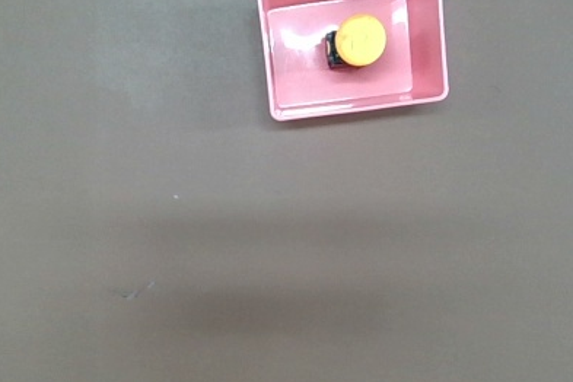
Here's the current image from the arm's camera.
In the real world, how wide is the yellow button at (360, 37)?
3.8 cm.

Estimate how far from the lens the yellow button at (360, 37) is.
43.4 cm.

